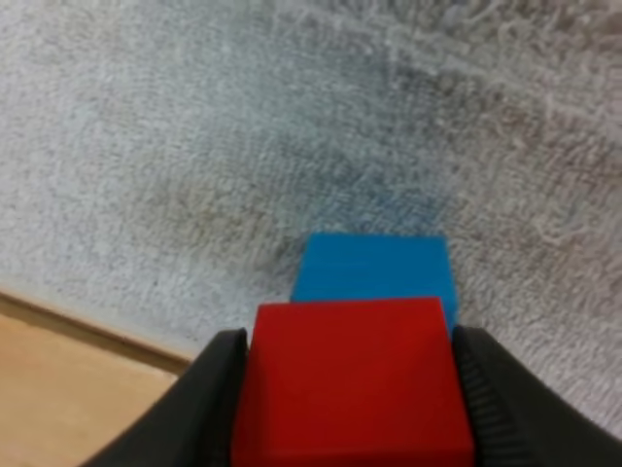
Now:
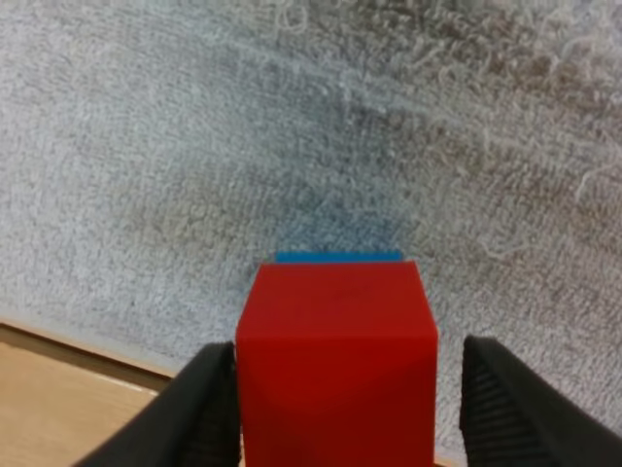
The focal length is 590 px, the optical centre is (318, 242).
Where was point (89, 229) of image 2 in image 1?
[111, 202]
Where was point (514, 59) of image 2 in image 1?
[586, 15]
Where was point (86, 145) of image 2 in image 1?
[109, 109]
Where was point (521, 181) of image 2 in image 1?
[585, 156]
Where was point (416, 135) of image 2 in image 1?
[469, 101]
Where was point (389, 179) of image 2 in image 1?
[435, 151]
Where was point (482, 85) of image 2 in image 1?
[547, 44]
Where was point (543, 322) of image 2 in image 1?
[599, 315]
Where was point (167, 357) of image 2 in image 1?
[191, 341]
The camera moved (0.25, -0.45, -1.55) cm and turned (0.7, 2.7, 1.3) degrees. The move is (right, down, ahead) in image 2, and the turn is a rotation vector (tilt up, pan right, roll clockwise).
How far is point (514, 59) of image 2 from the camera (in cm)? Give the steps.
Match in image 1: (586, 15)
Lens distortion: small
With the camera's turn undone = (586, 15) rotated by (-0.7, -2.7, -1.3) degrees = (547, 22)
Parallax in y = 22 - 59 = -37 px
Pixels from centre = 22 - 242 = -220 px
Depth = (focal length * move down - pixels from centre * move ahead) / parallax = (590 * (-0.45) - (-220) * (-1.55)) / (-37) = (-265.5 - 341) / (-37) = -606.5 / (-37) = 16.4 cm
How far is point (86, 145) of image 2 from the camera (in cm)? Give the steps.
Match in image 1: (109, 109)
Lens distortion: small
With the camera's turn undone = (109, 109) rotated by (-0.7, -2.7, -1.3) degrees = (75, 119)
Parallax in y = 119 - 145 = -26 px
Pixels from centre = 119 - 242 = -123 px
Depth = (focal length * move down - pixels from centre * move ahead) / parallax = (590 * (-0.45) - (-123) * (-1.55)) / (-26) = (-265.5 - 190.65) / (-26) = -456.15 / (-26) = 17.5 cm
